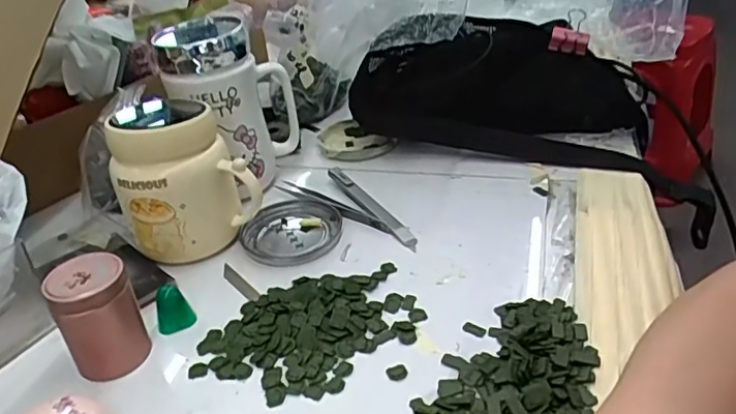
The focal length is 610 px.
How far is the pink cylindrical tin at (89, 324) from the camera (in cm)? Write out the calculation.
Edges: (73, 258), (124, 376)
Actual size ≈ 7.8 cm
Apparent size = sqrt((124 - 73)^2 + (376 - 258)^2) = 129 px
Distance from the camera = focal length * actual size / apparent size = 610 * 7.8 / 129 = 36.9 cm
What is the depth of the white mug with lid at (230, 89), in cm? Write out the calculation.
Edges: (166, 28), (294, 151)
Actual size ≈ 15.1 cm
Apparent size = sqrt((294 - 166)^2 + (151 - 28)^2) = 178 px
Distance from the camera = focal length * actual size / apparent size = 610 * 15.1 / 178 = 51.7 cm
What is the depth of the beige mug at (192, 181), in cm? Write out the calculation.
Edges: (149, 100), (215, 254)
Actual size ≈ 12.8 cm
Apparent size = sqrt((215 - 149)^2 + (254 - 100)^2) = 168 px
Distance from the camera = focal length * actual size / apparent size = 610 * 12.8 / 168 = 46.5 cm
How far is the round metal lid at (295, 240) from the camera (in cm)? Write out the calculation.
Edges: (238, 241), (342, 221)
Actual size ≈ 8.4 cm
Apparent size = sqrt((342 - 238)^2 + (241 - 221)^2) = 106 px
Distance from the camera = focal length * actual size / apparent size = 610 * 8.4 / 106 = 48.3 cm
